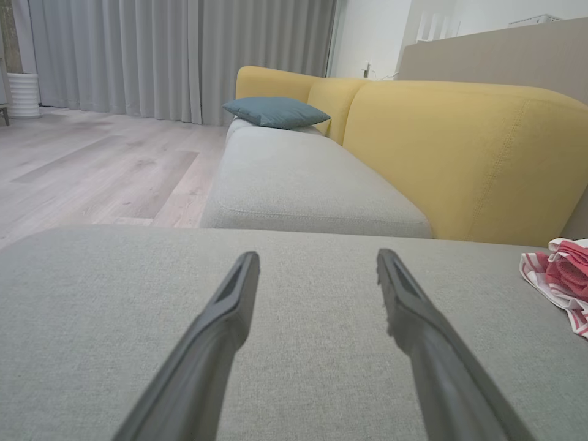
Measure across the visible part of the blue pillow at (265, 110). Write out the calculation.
True span ~ 66.2 cm
Endpoints: (222, 105), (329, 118)
Span in pixels = sqrt((329 - 222)**2 + (118 - 105)**2) = 108 px
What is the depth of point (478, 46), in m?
1.151
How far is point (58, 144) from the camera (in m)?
1.943
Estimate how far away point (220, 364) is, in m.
0.072
